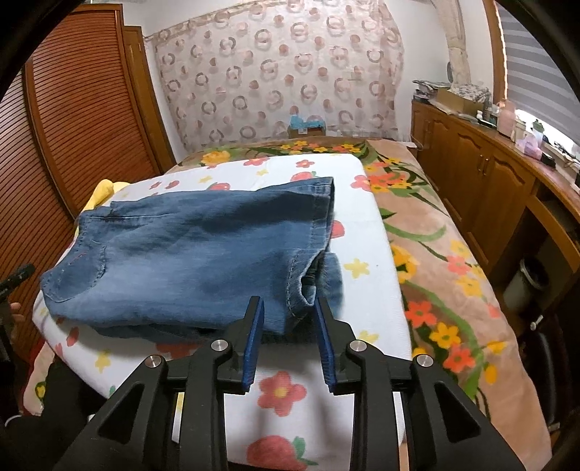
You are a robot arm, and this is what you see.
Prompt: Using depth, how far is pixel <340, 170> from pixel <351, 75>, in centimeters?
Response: 171.2 centimeters or so.

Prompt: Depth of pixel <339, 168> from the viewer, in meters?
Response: 0.361 meters.

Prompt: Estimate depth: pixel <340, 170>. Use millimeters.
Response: Close to 355 millimeters.

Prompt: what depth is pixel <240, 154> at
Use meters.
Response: Depth: 1.272 meters.

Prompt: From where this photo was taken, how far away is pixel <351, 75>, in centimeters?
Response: I'd say 141.4 centimeters.

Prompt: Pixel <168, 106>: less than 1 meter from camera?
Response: No.

